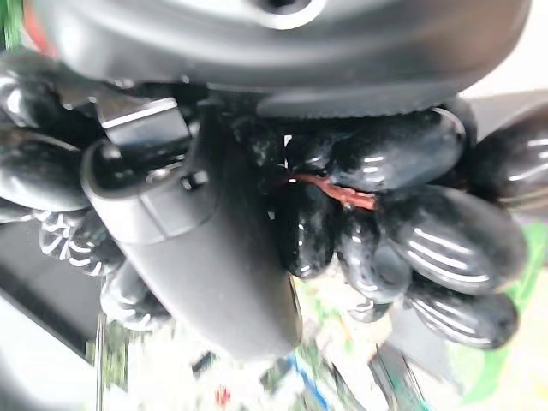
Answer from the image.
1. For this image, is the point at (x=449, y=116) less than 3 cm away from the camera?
No
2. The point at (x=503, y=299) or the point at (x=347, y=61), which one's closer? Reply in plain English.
It's the point at (x=347, y=61).
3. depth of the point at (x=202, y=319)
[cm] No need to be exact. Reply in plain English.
Depth: 7 cm.
